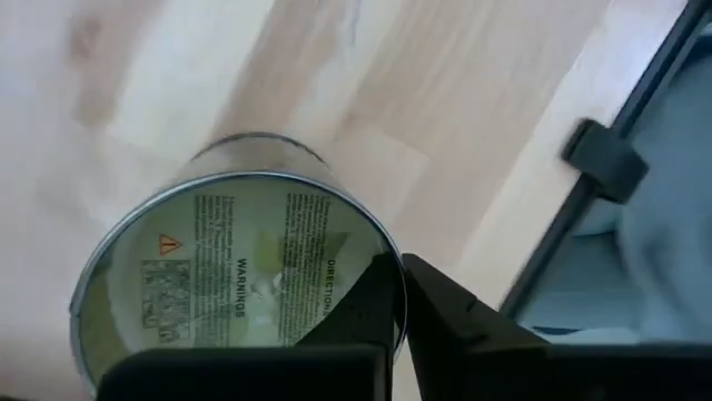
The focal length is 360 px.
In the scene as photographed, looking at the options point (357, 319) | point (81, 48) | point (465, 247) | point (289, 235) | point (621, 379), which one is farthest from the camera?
point (465, 247)

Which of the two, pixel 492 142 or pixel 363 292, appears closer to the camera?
pixel 363 292

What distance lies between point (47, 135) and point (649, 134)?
336 mm

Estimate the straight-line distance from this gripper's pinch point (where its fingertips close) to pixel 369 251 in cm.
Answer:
0.9

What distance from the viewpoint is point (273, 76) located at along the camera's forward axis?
0.16m

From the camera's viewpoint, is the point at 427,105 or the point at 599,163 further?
the point at 599,163

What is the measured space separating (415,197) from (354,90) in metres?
0.06

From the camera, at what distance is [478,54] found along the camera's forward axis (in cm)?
18.0

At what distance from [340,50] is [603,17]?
0.15 m

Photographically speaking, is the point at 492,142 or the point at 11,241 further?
the point at 492,142

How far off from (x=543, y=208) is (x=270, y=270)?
0.17 m

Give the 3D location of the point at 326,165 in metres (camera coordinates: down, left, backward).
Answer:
(-0.018, 0.016, -0.172)

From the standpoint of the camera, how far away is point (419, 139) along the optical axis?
0.18m

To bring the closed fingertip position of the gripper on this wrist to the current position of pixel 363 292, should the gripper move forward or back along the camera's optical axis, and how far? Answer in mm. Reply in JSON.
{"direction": "back", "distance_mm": 31}

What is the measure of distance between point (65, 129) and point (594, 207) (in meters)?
0.28

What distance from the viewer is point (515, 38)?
0.18 m

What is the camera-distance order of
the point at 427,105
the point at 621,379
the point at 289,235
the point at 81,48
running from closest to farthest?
the point at 621,379, the point at 289,235, the point at 81,48, the point at 427,105

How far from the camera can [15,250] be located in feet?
0.49

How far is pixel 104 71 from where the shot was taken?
0.463 ft

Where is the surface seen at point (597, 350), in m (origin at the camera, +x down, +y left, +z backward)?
(0.014, -0.023, -0.035)

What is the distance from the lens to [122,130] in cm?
14.9

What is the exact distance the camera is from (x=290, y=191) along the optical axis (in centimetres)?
11.1

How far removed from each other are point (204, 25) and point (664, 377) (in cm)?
17.0

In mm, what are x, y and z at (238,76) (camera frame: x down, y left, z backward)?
(-55, 52, -154)

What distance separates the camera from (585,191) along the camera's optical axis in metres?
0.22

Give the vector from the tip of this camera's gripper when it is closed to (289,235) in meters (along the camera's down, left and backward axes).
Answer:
(-0.009, 0.033, -0.007)

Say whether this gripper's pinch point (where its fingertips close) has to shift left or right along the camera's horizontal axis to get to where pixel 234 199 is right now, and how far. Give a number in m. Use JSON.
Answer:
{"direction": "left", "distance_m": 0.048}
